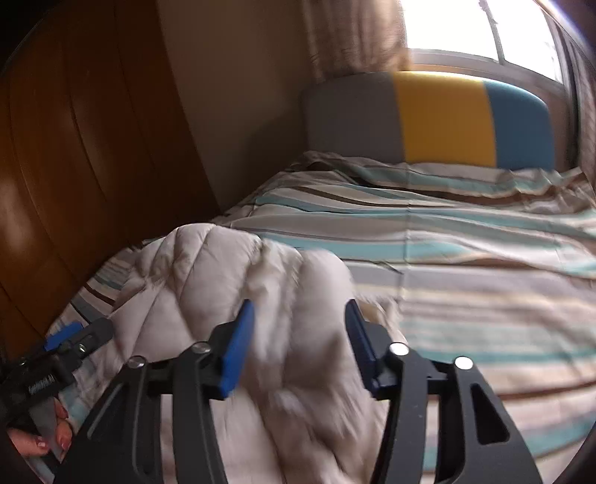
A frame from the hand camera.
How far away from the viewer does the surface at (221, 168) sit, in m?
That's 1.505 m.
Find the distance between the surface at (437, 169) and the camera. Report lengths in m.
About 0.625 m.
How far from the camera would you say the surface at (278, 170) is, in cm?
Somewhere near 136.1 cm.
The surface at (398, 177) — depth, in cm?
62.2 cm or so.
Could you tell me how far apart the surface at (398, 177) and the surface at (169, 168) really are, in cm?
They're about 134.4 cm apart.
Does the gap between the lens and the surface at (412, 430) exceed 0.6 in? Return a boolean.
True
